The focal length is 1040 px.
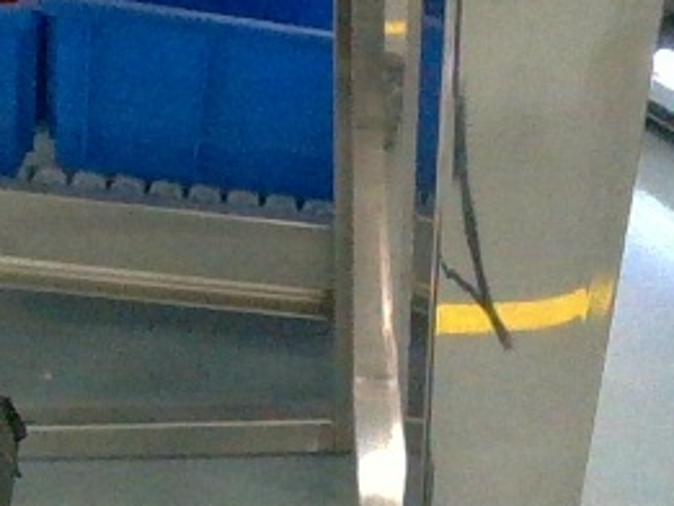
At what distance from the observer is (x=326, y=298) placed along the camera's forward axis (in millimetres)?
952

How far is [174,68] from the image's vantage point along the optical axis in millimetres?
882

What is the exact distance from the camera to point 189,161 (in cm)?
94.0

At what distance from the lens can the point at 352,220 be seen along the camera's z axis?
785 millimetres

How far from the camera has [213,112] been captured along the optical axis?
91.2cm
